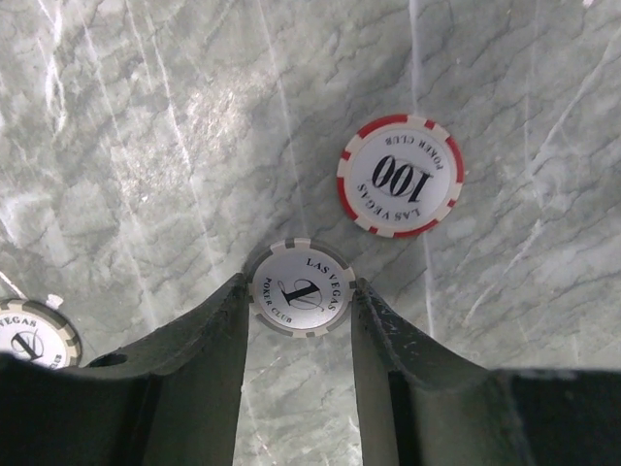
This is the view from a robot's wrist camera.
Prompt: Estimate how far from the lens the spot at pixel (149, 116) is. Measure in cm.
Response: 13.1

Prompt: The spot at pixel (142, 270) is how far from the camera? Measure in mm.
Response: 153

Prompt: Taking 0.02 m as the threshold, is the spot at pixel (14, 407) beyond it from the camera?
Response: yep

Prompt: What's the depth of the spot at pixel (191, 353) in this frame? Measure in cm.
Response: 8.2

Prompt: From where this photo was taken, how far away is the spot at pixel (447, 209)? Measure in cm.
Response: 13.6

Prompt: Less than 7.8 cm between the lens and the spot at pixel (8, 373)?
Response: yep

